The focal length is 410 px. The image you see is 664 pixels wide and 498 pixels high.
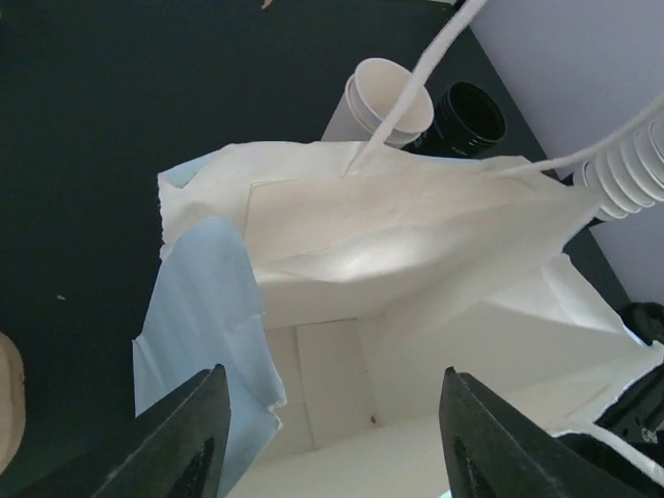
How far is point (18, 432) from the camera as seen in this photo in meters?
0.240

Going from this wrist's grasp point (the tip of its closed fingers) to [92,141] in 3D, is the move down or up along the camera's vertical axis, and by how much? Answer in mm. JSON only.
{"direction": "up", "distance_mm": 134}

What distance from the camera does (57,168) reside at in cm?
34.9

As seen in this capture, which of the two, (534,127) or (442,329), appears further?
(534,127)

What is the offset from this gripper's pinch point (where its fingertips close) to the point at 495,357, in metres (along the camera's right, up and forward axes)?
(0.111, -0.040, 0.183)

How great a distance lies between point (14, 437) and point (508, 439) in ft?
0.942

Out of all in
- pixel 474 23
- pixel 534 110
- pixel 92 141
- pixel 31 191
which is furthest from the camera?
pixel 474 23

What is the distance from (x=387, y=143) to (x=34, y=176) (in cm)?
30.8

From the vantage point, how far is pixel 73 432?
286mm

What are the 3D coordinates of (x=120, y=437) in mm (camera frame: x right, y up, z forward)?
(-32, -28, 61)

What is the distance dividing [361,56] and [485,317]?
0.453 m

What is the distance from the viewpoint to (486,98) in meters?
0.499

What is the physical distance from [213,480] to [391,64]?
403 millimetres

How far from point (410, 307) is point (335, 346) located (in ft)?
0.289

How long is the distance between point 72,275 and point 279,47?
37.4 cm

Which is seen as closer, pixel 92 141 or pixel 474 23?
pixel 92 141

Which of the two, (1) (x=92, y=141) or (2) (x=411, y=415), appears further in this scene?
(1) (x=92, y=141)

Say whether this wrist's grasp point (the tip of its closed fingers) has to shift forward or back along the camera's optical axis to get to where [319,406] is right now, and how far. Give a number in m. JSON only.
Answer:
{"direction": "forward", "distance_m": 0.264}

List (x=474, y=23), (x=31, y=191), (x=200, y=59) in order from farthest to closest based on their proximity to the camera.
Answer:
1. (x=474, y=23)
2. (x=200, y=59)
3. (x=31, y=191)

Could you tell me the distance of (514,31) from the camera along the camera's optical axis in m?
0.755

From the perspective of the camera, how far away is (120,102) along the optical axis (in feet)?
1.307

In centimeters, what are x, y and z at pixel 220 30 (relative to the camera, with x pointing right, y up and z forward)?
(-13.8, 26.8, 49.1)

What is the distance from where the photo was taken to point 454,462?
8.8cm

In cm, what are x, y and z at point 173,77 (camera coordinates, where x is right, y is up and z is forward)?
(-17.2, 18.8, 43.5)

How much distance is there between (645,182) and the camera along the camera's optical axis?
0.462 meters

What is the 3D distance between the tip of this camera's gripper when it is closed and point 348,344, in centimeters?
30.1

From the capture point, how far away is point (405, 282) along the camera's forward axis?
304 mm
